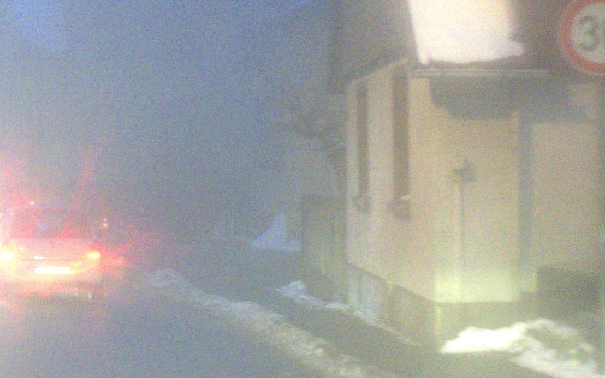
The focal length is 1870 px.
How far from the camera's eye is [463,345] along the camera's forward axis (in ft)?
53.8

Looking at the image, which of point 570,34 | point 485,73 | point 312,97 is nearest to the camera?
point 570,34

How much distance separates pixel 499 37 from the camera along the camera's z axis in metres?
16.4

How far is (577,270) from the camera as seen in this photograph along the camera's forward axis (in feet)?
54.2

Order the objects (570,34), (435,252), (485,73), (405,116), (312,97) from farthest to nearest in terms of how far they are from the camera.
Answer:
1. (312,97)
2. (405,116)
3. (435,252)
4. (485,73)
5. (570,34)

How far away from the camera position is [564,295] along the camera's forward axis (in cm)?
1639

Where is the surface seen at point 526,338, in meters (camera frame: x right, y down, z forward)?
(1.94, 1.29, 16.28)

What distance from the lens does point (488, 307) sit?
53.9 feet

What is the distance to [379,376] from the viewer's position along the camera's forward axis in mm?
14964

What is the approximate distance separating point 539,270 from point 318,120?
31.1 ft

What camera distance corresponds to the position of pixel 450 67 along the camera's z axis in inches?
637

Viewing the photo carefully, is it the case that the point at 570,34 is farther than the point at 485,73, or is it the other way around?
the point at 485,73

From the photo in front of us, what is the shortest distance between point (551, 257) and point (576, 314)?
0.68 m

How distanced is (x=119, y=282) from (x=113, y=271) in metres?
0.19

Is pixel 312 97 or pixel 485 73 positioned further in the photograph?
pixel 312 97

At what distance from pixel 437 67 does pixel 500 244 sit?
1.68 meters

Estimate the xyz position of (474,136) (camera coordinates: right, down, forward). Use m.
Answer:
(1.51, -0.46, 16.41)

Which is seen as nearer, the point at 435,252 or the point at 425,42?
the point at 425,42

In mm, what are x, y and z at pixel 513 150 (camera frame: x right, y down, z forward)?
(1848, -336, 16425)

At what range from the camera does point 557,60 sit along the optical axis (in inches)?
519

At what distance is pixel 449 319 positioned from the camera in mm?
16442

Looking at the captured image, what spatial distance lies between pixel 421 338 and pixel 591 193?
7.96 ft

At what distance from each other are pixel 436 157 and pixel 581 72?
4.00m
